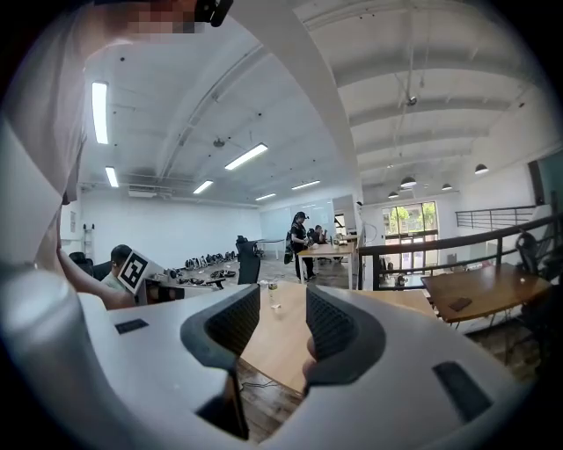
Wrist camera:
Input: Where along the depth axis is the spot at (327, 156), counting from the camera in m? Digits only.
Output: 4.48
Input: Is it the spot at (389, 120) or the spot at (271, 235) that's closer to the camera?
Output: spot at (389, 120)
Input: How much distance separates the camera from the spot at (163, 196) in m? Digits only.
Output: 3.86
